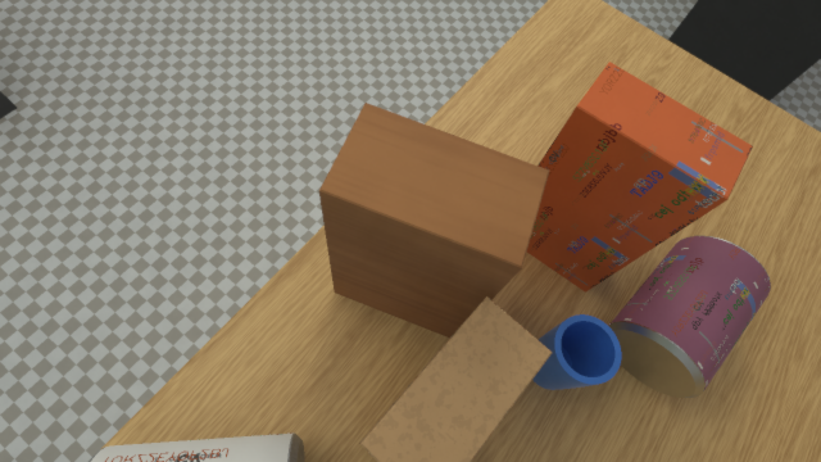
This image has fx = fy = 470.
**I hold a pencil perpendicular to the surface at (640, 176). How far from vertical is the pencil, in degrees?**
90°

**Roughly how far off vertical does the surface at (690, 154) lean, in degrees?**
90°

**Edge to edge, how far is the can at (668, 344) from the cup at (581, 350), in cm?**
2 centimeters

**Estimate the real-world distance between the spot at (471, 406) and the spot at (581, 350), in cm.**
16 centimeters

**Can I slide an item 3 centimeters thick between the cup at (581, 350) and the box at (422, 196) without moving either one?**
yes

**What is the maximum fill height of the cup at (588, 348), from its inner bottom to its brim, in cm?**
6 centimeters

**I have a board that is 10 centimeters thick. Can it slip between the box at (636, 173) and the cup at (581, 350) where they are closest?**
no

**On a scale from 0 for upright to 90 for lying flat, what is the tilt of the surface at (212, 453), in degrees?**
41°

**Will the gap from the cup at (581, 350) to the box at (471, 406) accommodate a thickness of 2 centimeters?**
yes

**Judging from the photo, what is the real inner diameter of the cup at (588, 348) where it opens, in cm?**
4 centimeters

